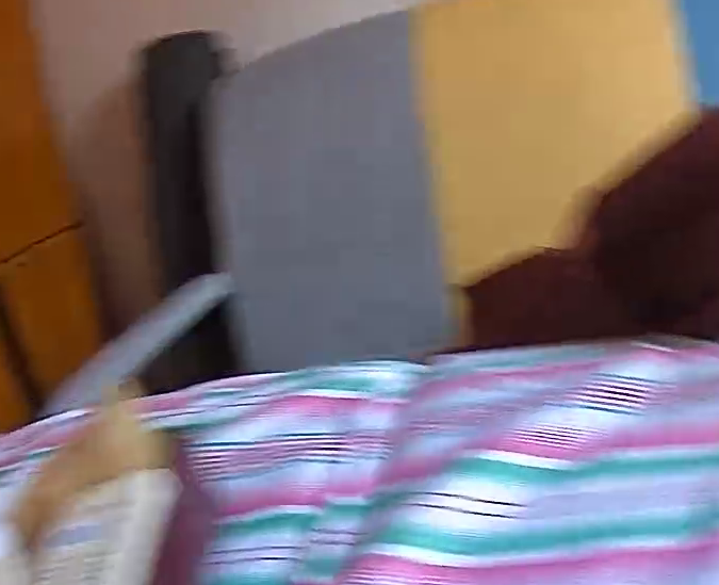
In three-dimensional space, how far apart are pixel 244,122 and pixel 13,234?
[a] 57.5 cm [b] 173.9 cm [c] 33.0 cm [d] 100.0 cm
[a] 57.5 cm
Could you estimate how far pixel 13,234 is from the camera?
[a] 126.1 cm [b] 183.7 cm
[a] 126.1 cm
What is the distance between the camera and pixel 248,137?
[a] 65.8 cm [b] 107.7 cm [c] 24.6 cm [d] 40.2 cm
[b] 107.7 cm
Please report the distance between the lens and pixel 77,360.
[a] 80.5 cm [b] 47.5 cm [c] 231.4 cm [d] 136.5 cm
[d] 136.5 cm
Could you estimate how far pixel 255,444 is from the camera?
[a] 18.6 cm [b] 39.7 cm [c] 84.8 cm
[b] 39.7 cm
